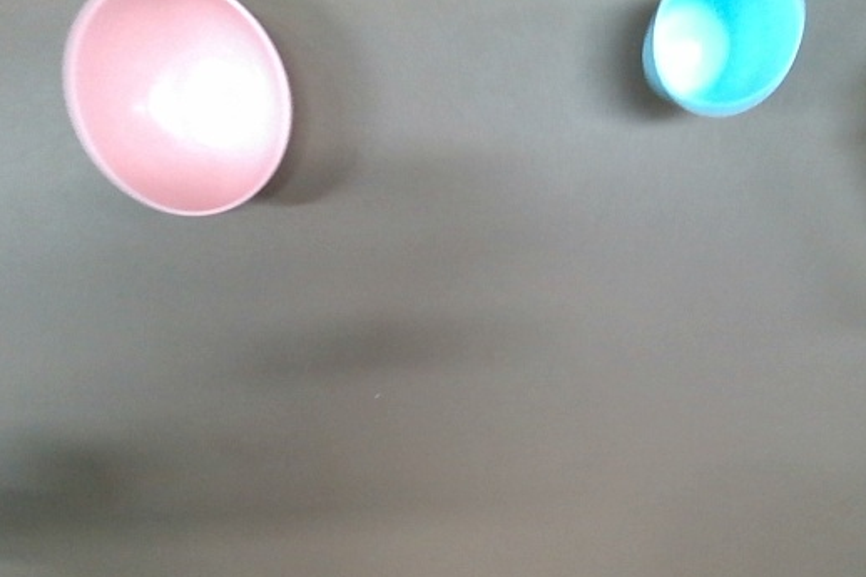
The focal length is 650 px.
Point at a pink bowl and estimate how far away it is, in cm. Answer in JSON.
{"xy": [179, 92], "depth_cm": 42.2}
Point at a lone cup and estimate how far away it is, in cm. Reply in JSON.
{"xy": [726, 37], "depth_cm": 39.9}
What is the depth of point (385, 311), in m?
0.481
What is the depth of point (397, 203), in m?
0.452
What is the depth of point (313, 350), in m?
0.495
